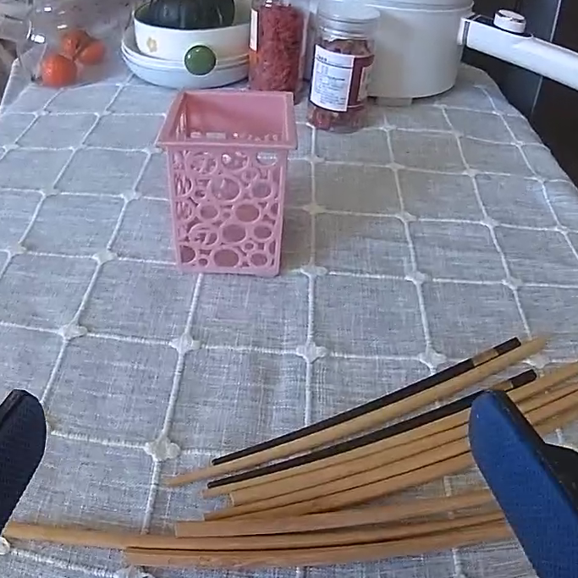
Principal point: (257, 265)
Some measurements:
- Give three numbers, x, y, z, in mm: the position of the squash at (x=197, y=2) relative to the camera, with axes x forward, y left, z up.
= 528, 69, 277
